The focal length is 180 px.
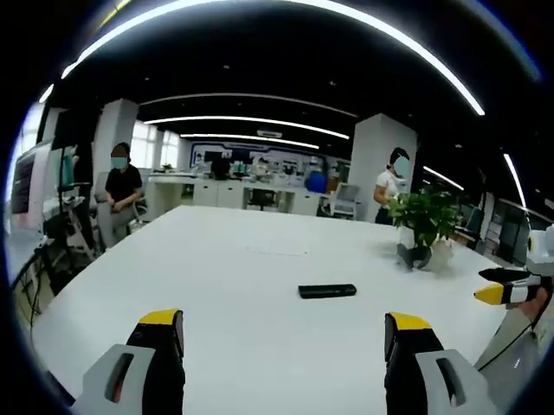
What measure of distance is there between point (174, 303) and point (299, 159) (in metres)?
4.726

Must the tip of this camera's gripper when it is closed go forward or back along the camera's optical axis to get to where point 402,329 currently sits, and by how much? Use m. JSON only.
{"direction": "back", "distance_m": 0.054}

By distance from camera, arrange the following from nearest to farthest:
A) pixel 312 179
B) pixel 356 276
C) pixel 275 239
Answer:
pixel 356 276, pixel 275 239, pixel 312 179

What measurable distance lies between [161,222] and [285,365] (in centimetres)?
76.7

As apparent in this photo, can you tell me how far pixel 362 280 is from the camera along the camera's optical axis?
0.483m

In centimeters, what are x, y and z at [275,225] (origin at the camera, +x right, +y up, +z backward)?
(-4.9, -2.0, -89.5)

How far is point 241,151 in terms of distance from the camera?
458.7 cm

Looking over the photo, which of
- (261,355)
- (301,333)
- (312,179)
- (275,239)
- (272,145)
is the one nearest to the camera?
(261,355)

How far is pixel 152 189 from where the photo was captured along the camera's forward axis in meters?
2.252

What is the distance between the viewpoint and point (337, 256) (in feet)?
2.085

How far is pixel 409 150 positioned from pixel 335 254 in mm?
2927

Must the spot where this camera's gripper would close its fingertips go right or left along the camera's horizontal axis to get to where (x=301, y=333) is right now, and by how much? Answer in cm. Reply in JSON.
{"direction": "right", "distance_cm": 3.1}

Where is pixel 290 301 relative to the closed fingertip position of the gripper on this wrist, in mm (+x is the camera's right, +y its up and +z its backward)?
(13, -124, -249)

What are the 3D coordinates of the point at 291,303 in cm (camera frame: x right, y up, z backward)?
(1.2, -17.7, -36.5)

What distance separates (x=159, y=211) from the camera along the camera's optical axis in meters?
2.416

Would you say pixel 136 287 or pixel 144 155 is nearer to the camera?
pixel 136 287

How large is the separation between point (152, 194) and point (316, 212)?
2.577 m

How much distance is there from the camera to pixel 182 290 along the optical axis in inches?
13.33

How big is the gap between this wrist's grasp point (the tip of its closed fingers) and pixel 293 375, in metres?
0.189

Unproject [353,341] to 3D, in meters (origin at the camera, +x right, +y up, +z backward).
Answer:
(0.125, -0.221, -0.268)

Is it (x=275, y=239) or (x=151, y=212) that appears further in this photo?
(x=151, y=212)

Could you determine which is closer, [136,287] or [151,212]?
[136,287]

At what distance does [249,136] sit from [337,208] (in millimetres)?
3313

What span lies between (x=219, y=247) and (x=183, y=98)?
151.33 inches

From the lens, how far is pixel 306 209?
2743mm

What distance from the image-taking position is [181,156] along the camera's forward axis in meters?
4.390

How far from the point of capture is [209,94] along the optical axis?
2730 mm
